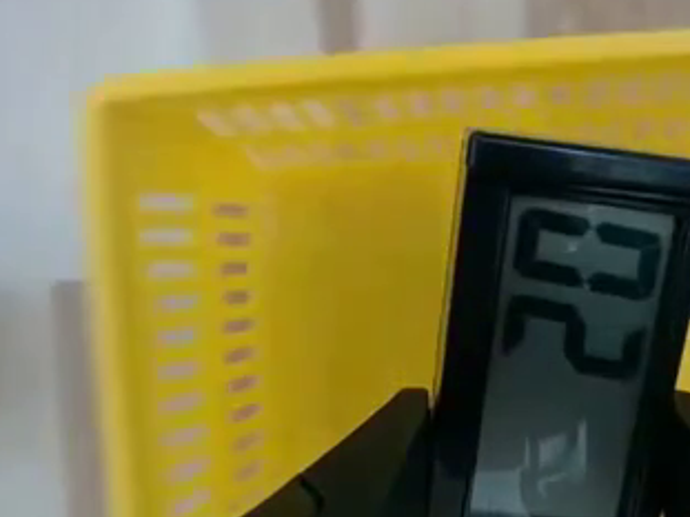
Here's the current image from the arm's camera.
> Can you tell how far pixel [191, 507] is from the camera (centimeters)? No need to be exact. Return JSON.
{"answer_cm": 16}
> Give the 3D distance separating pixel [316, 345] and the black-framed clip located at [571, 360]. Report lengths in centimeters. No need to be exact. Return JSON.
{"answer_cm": 11}
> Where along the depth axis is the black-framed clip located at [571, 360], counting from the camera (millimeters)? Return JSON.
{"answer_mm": 87}
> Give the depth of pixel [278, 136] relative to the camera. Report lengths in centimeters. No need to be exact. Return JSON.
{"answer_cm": 16}
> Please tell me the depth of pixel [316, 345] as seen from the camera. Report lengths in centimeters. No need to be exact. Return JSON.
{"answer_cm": 19}
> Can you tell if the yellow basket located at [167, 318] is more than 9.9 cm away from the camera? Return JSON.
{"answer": true}
